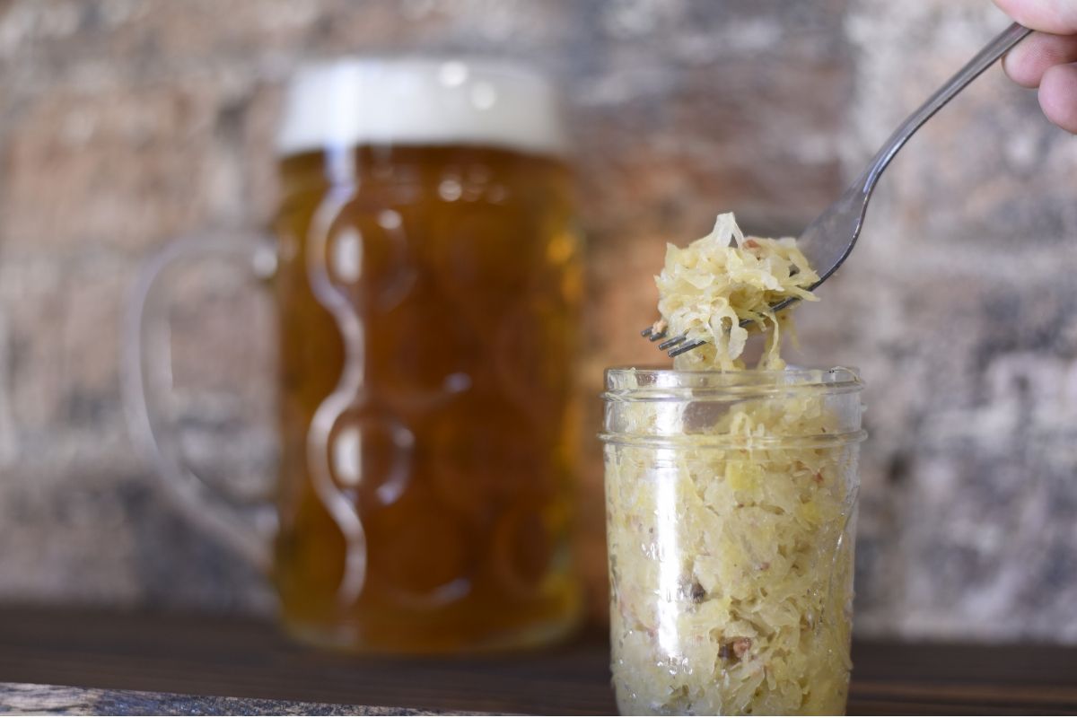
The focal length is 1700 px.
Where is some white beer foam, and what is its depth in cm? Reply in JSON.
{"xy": [419, 106], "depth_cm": 56.6}
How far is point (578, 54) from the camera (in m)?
0.626
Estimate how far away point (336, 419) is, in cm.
57.4
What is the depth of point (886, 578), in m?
0.589
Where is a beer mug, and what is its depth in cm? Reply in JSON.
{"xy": [406, 361], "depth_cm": 56.5}
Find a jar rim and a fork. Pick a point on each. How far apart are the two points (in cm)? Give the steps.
Jar rim: at (726, 381), depth ≈ 43.8 cm
Fork: at (856, 197), depth ≈ 47.0 cm
Gap in the image plane ≈ 6.4 cm
Depth gap = 47.0 − 43.8 = 3.2 cm
Straight-line distance = √(gap in the image plane² + depth gap²) = √(6.4² + 3.2²) = 7.2 cm
